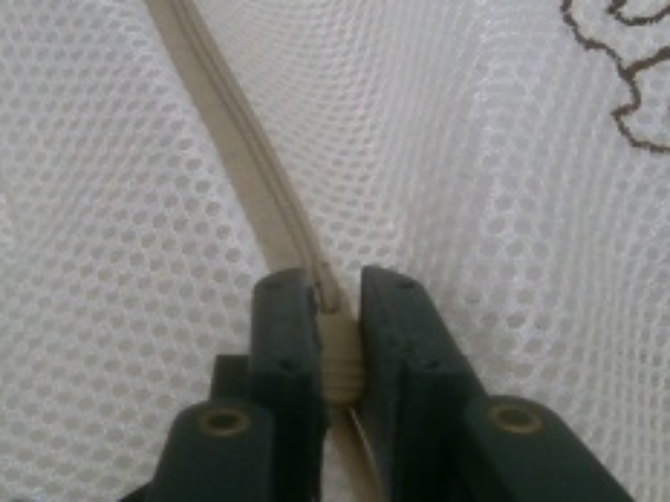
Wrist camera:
- farthest of the point at (642, 50) and the point at (440, 289): the point at (642, 50)
- estimated 3D distance, the point at (287, 180) to the point at (642, 50): 0.081 m
- nearest pick (the point at (382, 36), the point at (70, 364)): the point at (70, 364)
- the point at (423, 137) vs the point at (287, 180) closest: the point at (287, 180)
- the point at (359, 18) camera depth: 0.187 m
- distance the point at (382, 36) to the point at (423, 137): 0.045 m
